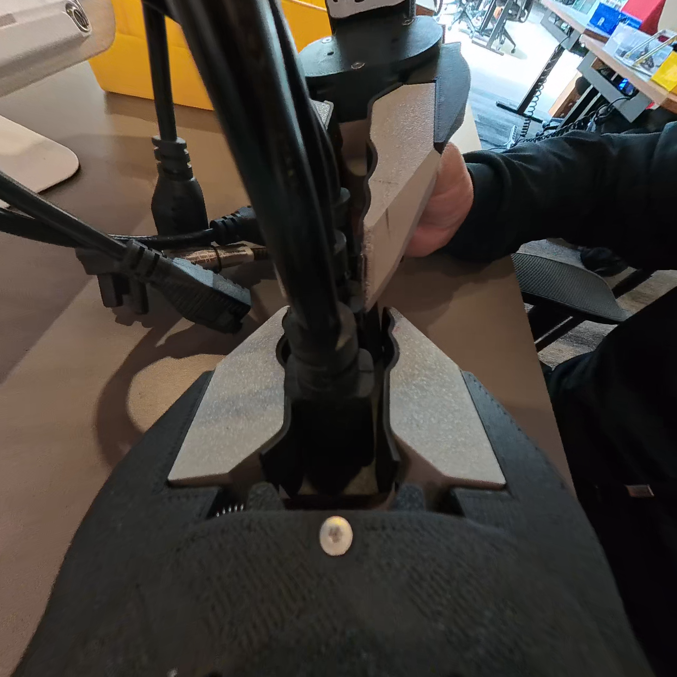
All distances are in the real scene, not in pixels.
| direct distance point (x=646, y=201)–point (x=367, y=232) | 32.0 cm |
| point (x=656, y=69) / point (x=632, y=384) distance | 249.8 cm |
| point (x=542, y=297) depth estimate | 38.6 cm |
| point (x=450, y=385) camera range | 8.8 cm |
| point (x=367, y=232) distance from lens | 9.1 cm |
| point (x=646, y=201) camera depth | 25.1 cm |
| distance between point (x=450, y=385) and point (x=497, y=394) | 15.1 cm |
